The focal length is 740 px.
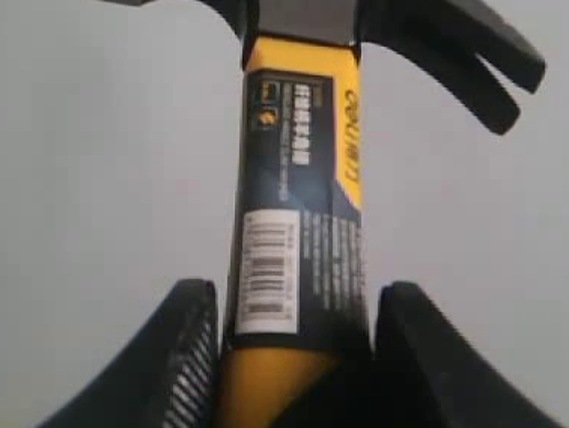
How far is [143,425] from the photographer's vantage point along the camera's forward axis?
0.072 m

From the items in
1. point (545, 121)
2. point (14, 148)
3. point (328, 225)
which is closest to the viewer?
point (328, 225)

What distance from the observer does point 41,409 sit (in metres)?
0.696

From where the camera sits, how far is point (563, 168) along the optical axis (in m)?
0.438

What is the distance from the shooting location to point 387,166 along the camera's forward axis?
49.1cm

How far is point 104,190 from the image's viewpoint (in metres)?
0.608

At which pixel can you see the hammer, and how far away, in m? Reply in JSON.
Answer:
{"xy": [301, 118], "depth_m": 0.128}

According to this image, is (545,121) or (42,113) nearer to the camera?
(545,121)

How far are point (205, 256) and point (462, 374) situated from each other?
500mm

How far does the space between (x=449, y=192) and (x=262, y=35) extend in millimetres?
352

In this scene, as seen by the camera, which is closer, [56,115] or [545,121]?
[545,121]

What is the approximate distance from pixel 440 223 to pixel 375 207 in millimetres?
45

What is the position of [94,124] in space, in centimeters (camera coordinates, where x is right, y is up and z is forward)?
(-15.3, 7.2, 59.4)

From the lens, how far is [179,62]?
0.544m

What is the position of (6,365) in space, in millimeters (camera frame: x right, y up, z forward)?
(-254, -136, 709)

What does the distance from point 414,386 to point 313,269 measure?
0.029 meters

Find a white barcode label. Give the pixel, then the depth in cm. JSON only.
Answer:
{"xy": [267, 273], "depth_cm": 10.8}

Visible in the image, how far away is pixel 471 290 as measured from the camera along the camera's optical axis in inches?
18.87

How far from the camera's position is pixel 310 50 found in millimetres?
141
